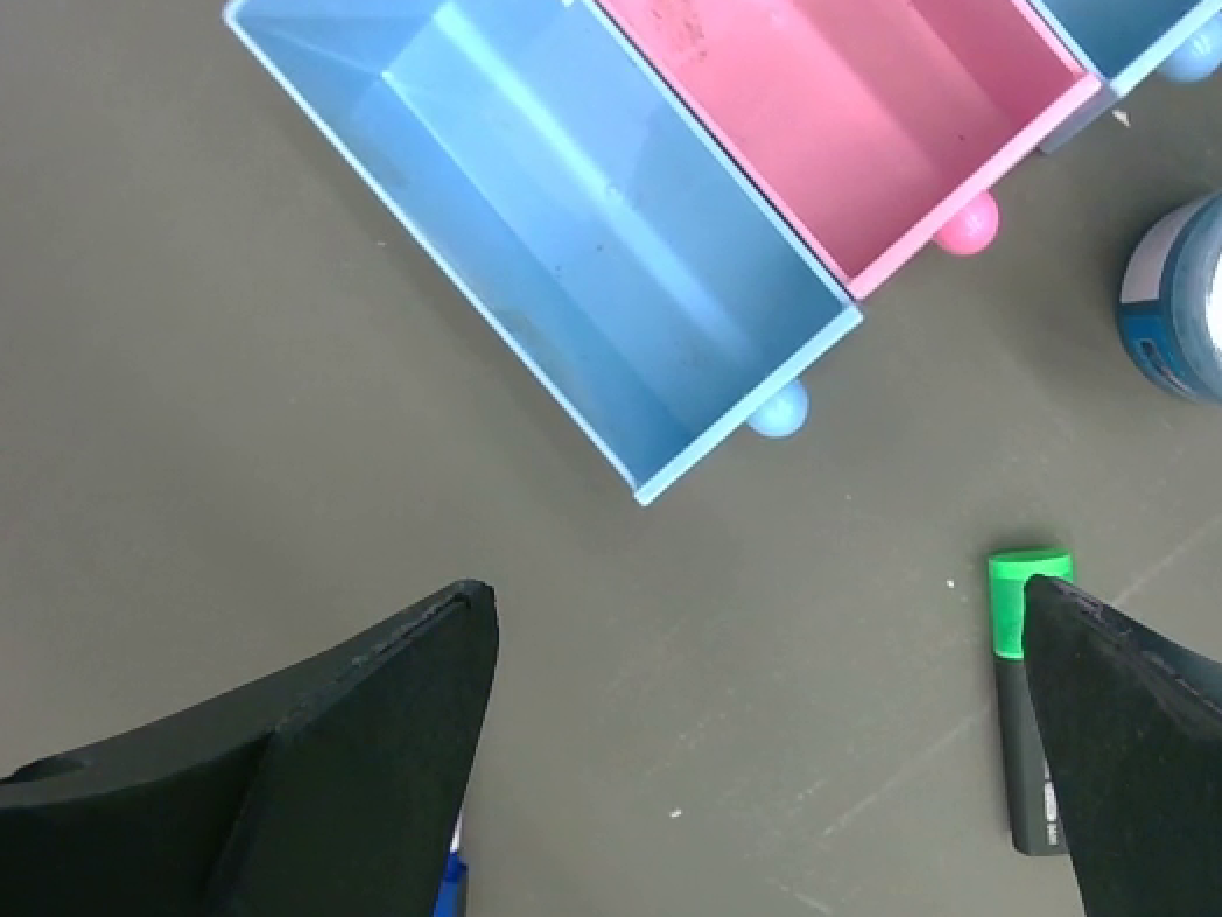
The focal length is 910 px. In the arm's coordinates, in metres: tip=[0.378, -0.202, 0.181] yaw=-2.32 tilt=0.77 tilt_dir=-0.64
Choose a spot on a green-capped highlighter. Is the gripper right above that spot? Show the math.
Green-capped highlighter: at (1008, 570)
Spot straight below the gripper: (814, 492)
Error right in the picture ≈ 0.062 m
Error up in the picture ≈ -0.024 m
Picture right, in the arm's axes = (cos(yaw), sin(yaw)) = (cos(-2.32), sin(-2.32)) = (-0.681, -0.732)
Picture up, in the arm's axes = (-sin(yaw), cos(yaw)) = (0.732, -0.681)
Move = error right · picture right + error up · picture up = 0.062 · (-0.681, -0.732) + (-0.024) · (0.732, -0.681) = (-0.060, -0.029) m
Target = tip + move = (0.378, -0.202) + (-0.060, -0.029) = (0.318, -0.231) m
Distance to move = √((-0.060)² + (-0.029)²) = 0.067 m
Lined up (within 0.02 m)? 0.067 ≥ 0.02, so no
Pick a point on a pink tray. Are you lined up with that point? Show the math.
Pink tray: at (864, 61)
Spot straight below the gripper: (814, 492)
Error right in the picture ≈ 0.016 m
Error up in the picture ≈ 0.135 m
Picture right, in the arm's axes = (cos(yaw), sin(yaw)) = (cos(-2.32), sin(-2.32)) = (-0.681, -0.732)
Picture up, in the arm's axes = (-sin(yaw), cos(yaw)) = (0.732, -0.681)
Move = error right · picture right + error up · picture up = 0.016 · (-0.681, -0.732) + 0.135 · (0.732, -0.681) = (0.088, -0.104) m
Target = tip + move = (0.378, -0.202) + (0.088, -0.104) = (0.466, -0.306) m
Distance to move = √(0.088² + (-0.104)²) = 0.136 m
Lined up (within 0.02 m)? 0.136 ≥ 0.02, so no
